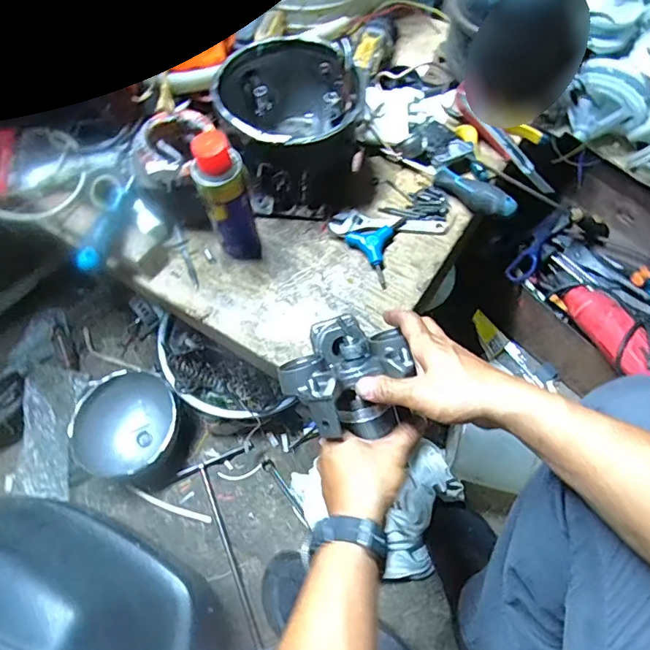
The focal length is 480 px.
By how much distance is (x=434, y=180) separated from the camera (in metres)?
0.642

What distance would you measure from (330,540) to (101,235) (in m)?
0.421

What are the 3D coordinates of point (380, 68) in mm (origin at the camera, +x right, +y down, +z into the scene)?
(78, -362, 684)

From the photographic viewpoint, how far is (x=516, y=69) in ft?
2.164

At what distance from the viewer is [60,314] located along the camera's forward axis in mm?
947

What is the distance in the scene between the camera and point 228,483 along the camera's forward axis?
2.636 feet

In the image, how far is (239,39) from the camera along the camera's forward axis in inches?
27.34

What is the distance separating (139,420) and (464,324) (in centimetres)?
58.6

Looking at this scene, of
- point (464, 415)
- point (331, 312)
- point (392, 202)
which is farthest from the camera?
point (392, 202)

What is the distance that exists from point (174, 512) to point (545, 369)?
2.216 ft

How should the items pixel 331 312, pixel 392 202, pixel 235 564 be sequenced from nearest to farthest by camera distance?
pixel 331 312
pixel 392 202
pixel 235 564

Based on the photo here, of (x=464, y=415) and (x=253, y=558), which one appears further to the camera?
(x=253, y=558)

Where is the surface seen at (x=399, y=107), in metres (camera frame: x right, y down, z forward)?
(0.104, -0.306, 0.683)

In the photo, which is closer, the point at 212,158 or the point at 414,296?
the point at 212,158

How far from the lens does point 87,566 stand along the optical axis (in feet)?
1.693

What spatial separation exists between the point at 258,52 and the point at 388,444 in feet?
1.653

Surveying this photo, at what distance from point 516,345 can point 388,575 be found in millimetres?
445

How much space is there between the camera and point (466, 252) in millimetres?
813

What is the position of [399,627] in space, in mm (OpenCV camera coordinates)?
(108, 442, 708)

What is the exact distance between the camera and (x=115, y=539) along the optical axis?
570mm

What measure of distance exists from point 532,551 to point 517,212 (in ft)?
1.725

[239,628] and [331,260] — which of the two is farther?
[239,628]

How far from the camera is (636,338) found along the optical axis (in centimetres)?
69.5
